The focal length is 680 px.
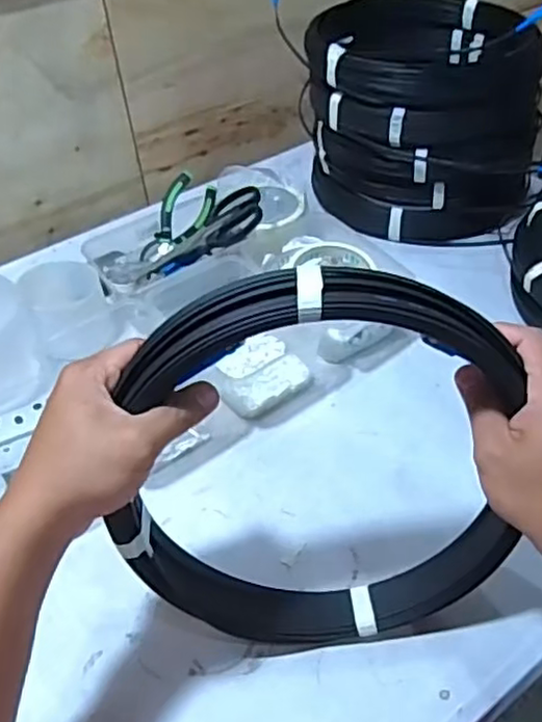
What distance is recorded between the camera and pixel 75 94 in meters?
0.97

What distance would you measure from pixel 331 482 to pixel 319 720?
0.702 ft

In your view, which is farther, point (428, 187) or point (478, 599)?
point (428, 187)

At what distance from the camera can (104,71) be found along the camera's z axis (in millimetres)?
977

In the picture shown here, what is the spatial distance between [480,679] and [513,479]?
0.18 metres

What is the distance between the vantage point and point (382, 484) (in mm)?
604

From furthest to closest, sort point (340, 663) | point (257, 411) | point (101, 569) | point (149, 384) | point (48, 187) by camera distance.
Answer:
point (48, 187) → point (257, 411) → point (101, 569) → point (340, 663) → point (149, 384)

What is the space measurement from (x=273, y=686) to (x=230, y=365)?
0.32 metres

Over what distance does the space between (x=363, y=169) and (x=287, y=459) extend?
0.40 m

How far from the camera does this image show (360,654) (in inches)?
18.94

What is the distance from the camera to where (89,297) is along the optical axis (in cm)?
76.2

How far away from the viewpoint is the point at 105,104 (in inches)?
39.42

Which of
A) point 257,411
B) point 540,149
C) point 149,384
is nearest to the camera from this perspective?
point 149,384

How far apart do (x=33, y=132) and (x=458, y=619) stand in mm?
816

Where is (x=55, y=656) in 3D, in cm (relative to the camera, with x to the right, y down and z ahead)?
(-16.1, 22.4, 50.2)

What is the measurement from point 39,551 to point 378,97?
61.8cm

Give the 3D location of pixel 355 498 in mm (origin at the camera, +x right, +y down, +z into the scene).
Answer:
(76, 125, 596)

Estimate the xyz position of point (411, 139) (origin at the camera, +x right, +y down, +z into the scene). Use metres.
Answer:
(0.160, -0.243, 0.785)

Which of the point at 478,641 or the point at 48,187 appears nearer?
the point at 478,641

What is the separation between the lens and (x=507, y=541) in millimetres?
449

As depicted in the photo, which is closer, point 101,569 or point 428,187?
point 101,569

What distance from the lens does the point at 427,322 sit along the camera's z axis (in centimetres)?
37.4

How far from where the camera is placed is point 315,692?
46.4 centimetres
